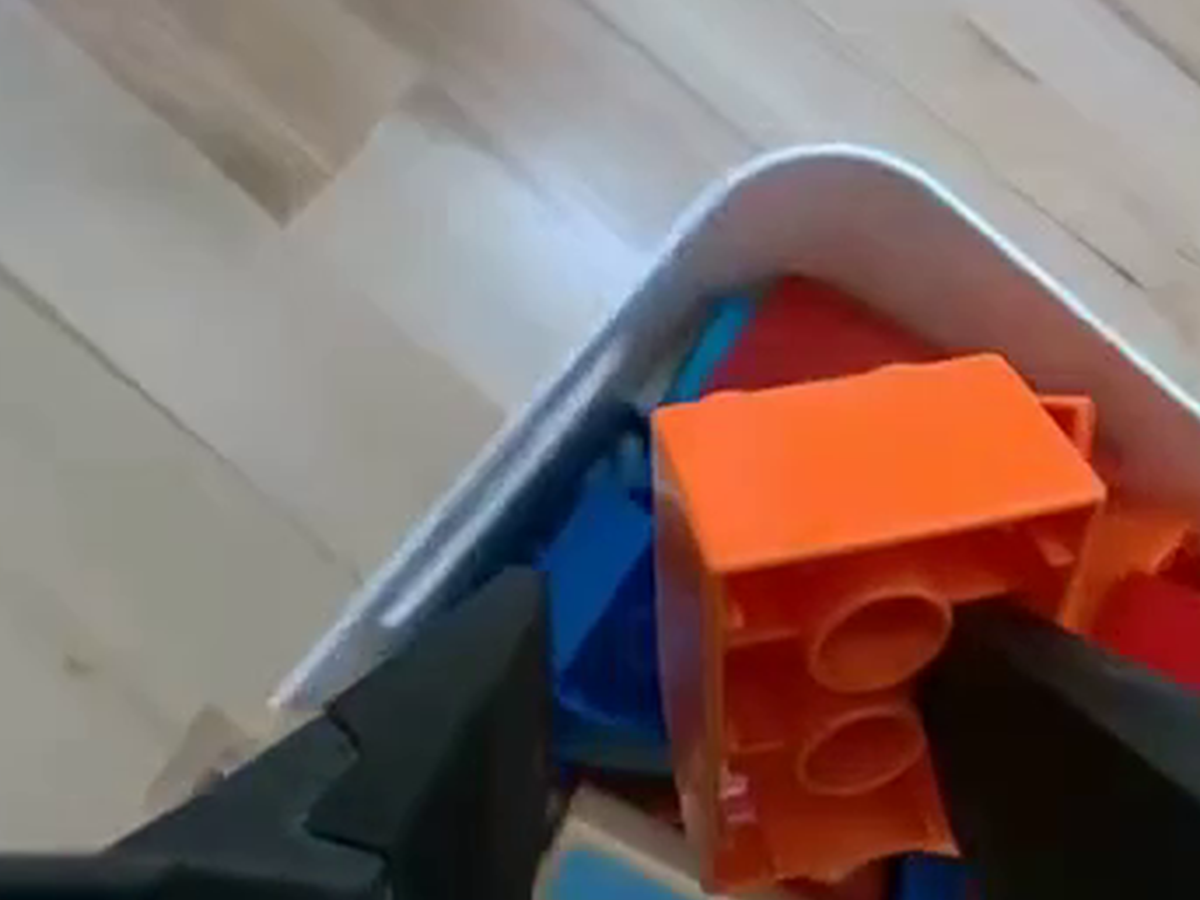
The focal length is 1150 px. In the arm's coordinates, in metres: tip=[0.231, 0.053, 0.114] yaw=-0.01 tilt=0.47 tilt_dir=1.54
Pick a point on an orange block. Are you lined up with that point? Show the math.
Orange block: at (876, 499)
Going straight down, the gripper lands at: (745, 617)
Error right in the image: about 0.008 m
Error up in the image: about 0.010 m
Image right, in the arm's axes = (cos(yaw), sin(yaw)) = (cos(-0.01), sin(-0.01)) = (1.000, -0.010)
Image up, in the arm's axes = (-sin(yaw), cos(yaw)) = (0.010, 1.000)
Move = error right * image right + error up * image up = 0.008 * (1.000, -0.010) + 0.010 * (0.010, 1.000) = (0.008, 0.010) m
Target = tip + move = (0.231, 0.053) + (0.008, 0.010) = (0.239, 0.063) m
Length of the move = sqrt(0.008^2 + 0.010^2) = 0.013 m
Lined up (within 0.02 m)? 0.013 < 0.02, so yes
